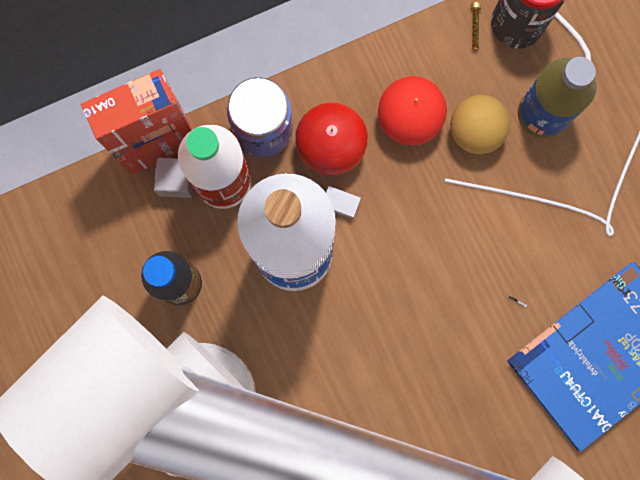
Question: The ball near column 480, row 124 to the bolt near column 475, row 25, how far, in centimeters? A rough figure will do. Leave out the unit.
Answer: 15

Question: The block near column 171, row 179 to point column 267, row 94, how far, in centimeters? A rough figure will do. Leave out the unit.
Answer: 15

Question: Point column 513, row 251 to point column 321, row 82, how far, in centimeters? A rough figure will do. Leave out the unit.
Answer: 30

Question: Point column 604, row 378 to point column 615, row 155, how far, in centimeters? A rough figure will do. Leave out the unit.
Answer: 26

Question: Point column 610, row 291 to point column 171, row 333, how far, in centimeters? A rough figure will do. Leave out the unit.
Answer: 50

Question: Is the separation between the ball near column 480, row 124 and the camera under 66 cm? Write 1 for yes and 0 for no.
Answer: 0

